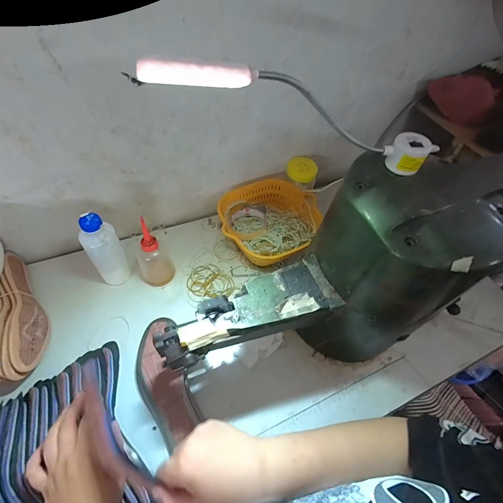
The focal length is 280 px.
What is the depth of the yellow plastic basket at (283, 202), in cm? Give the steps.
Opposite edges: (223, 234), (315, 197)
Physical size ≈ 22.7 cm
Size in the image = √((315 − 223)² + (234 − 197)²) = 99 px
Depth = focal length × physical size ÷ size in the image = 280 × 22.7 ÷ 99 = 64.2 cm
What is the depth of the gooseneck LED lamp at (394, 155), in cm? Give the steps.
Opposite edges: (145, 59), (426, 159)
Physical size ≈ 27.8 cm
Size in the image = √((426 − 145)² + (159 − 59)²) = 298 px
Depth = focal length × physical size ÷ size in the image = 280 × 27.8 ÷ 298 = 26.1 cm
